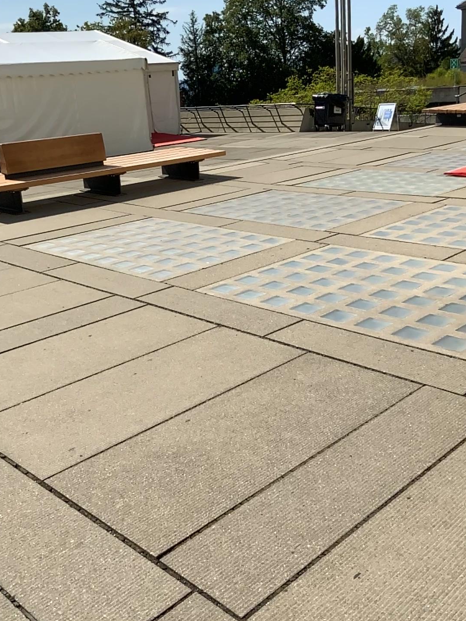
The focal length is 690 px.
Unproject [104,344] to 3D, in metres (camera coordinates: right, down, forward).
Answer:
(-0.79, 0.21, 4.25)

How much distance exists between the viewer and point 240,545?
2.33 metres

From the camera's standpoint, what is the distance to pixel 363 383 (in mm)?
3513

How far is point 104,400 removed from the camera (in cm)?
350

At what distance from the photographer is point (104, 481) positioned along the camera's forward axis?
2.77 meters

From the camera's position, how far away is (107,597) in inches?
84.1

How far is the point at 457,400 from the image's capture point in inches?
128

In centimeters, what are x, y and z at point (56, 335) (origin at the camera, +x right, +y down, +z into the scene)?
(-116, 16, 453)

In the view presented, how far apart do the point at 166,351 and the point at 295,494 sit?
168 centimetres

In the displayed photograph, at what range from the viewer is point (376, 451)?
9.37 ft

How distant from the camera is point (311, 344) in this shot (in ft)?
13.5

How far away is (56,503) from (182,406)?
0.89 meters

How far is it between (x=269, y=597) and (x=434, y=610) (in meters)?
0.49

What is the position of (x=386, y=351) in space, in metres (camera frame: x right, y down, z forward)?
(0.88, 0.24, 3.91)

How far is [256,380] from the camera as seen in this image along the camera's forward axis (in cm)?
363
